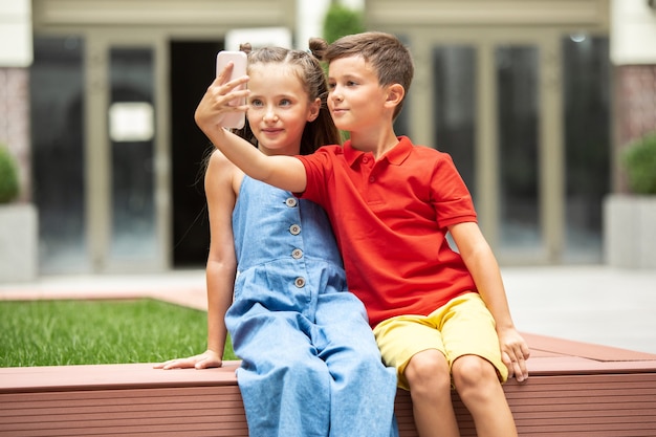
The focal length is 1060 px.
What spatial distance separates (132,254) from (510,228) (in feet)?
14.6

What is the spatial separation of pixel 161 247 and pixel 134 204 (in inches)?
23.0

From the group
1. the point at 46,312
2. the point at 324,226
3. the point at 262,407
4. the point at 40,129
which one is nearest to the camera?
the point at 262,407

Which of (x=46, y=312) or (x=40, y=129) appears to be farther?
(x=40, y=129)

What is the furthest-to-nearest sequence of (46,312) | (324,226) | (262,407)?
(46,312) → (324,226) → (262,407)

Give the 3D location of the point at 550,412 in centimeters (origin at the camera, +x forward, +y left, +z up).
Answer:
(304, -64, -56)

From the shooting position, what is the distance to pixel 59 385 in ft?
9.30

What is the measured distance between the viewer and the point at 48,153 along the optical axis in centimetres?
1194

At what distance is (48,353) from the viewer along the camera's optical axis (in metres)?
4.62

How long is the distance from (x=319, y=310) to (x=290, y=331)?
0.17m

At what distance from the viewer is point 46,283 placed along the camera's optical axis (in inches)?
433

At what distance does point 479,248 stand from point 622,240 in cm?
935

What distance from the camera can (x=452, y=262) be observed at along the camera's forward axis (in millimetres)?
3223

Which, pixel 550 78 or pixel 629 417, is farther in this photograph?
pixel 550 78

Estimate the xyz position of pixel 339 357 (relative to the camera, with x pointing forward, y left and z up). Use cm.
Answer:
(287, -3, -38)

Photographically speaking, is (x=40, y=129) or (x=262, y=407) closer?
(x=262, y=407)

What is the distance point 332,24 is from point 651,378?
9.05 meters

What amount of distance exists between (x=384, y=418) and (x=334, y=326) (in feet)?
1.15

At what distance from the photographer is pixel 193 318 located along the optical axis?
249 inches

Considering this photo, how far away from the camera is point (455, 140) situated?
1250 centimetres

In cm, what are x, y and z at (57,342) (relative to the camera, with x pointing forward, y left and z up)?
(509, 131, -60)

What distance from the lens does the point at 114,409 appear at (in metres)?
2.85

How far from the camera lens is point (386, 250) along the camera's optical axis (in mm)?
3170
